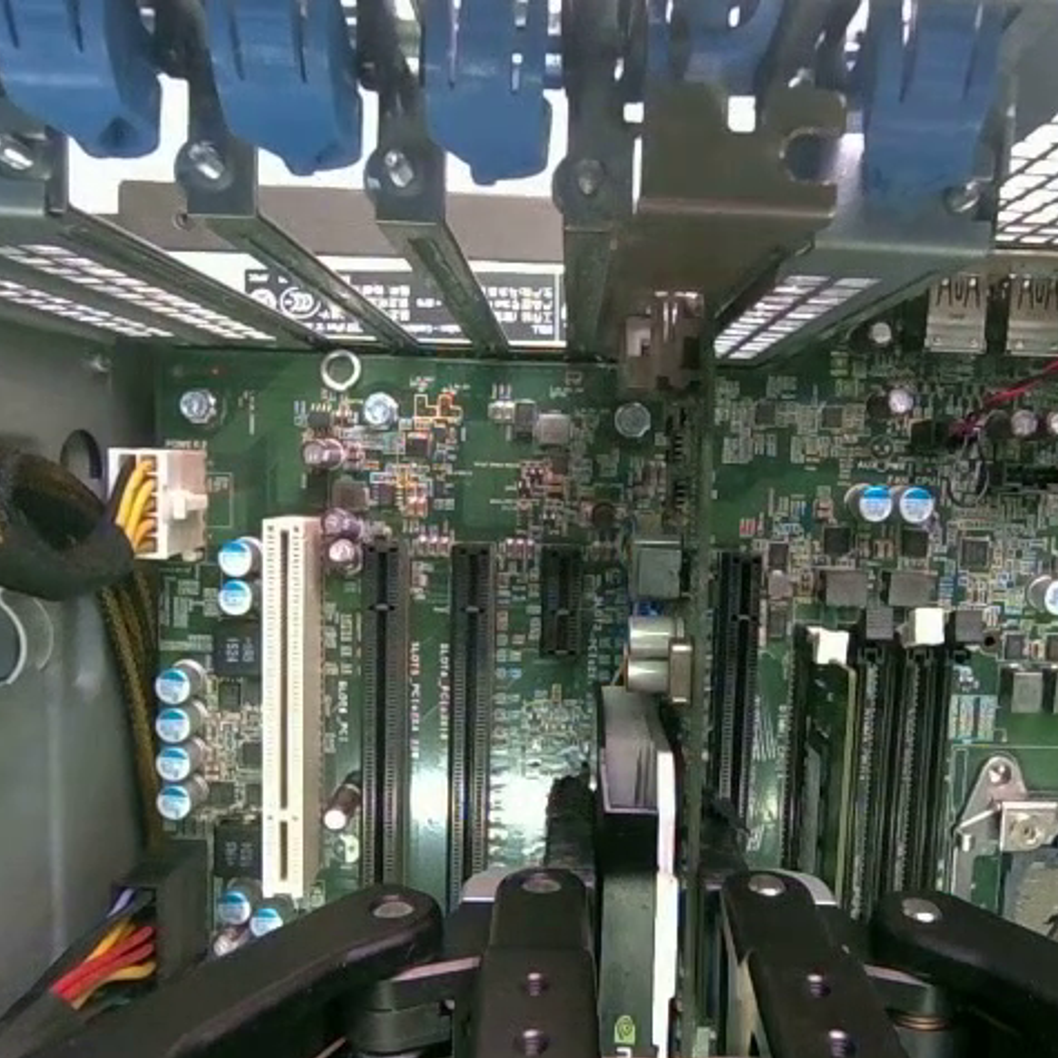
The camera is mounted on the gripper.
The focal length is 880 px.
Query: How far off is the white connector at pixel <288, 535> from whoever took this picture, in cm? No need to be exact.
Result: 19 centimeters.
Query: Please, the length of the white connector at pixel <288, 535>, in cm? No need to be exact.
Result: 9 centimeters.
